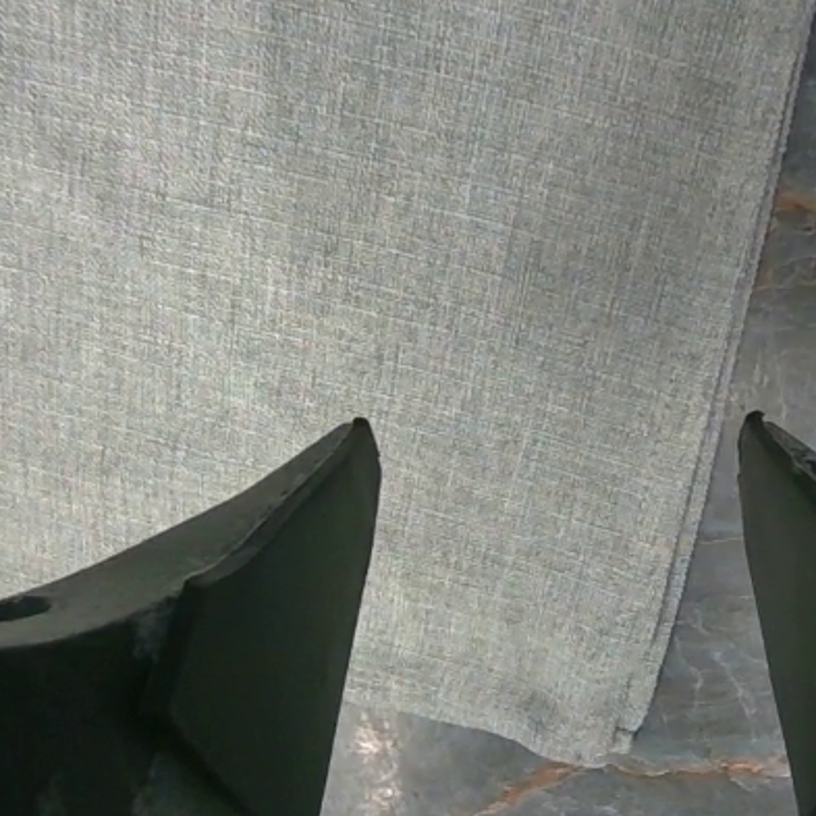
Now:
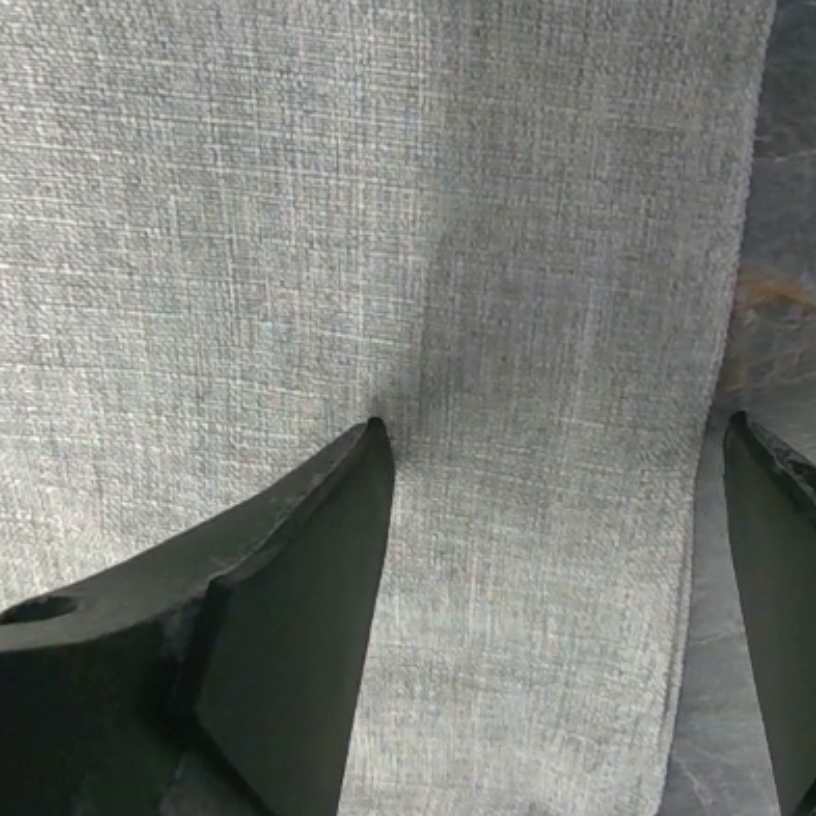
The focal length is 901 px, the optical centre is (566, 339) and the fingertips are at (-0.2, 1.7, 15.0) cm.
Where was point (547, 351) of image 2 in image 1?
[608, 245]
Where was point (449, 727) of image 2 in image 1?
[474, 602]
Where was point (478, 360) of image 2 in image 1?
[554, 244]
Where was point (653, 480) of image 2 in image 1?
[679, 379]
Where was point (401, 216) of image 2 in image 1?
[512, 121]
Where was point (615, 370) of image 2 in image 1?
[659, 270]
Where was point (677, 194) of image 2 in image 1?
[725, 135]
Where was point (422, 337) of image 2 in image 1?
[514, 220]
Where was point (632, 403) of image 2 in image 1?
[668, 302]
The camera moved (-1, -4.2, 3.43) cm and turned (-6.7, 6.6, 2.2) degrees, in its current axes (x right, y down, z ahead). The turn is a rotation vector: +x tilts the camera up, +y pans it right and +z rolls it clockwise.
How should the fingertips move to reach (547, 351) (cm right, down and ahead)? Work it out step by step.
Same point in image 1: (608, 245)
Lens distortion: small
Corrected for the turn = (608, 245) rotated by (6.7, -6.6, -2.2) degrees = (498, 137)
Disparity in y = 137 - 351 = -214 px
Pixels from centre = 137 - 339 = -202 px
Depth = (focal length * move down - pixels from centre * move ahead) / disparity = (901 * (-4.2) - (-202) * 3.43) / (-214) = (-3784.2 - (-692.86)) / (-214) = -3091.34 / (-214) = 14.4 cm
Right of the camera = (x - centre x) * depth / focal length = (547 - 566) * 14.4 / 901 = -0.3 cm
Down from the camera = (y - centre y) * depth / focal length = (351 - 339) * 14.4 / 901 = 0.2 cm
From the fingertips = (right, down, depth) - fingertips = (-0.3, 0.2, 14.4) - (-0.2, 1.7, 15.0) = (-0.1, -1.5, -0.6) cm
Between the fingers? maybe
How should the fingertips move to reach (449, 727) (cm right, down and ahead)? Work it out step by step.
Same point in image 1: (474, 602)
Lens distortion: small
Corrected for the turn = (474, 602) rotated by (6.7, -6.6, -2.2) degrees = (379, 500)
Disparity in y = 500 - 727 = -227 px
Pixels from centre = 500 - 339 = 161 px
Depth = (focal length * move down - pixels from centre * move ahead) / disparity = (901 * (-4.2) - 161 * 3.43) / (-227) = (-3784.2 - 552.23) / (-227) = -4336.43 / (-227) = 19.1 cm
Right of the camera = (x - centre x) * depth / focal length = (449 - 566) * 19.1 / 901 = -2.5 cm
Down from the camera = (y - centre y) * depth / focal length = (727 - 339) * 19.1 / 901 = 8.2 cm
From the fingertips = (right, down, depth) - fingertips = (-2.5, 8.2, 19.1) - (-0.2, 1.7, 15.0) = (-2.3, 6.5, 4.1) cm
Between the fingers? no
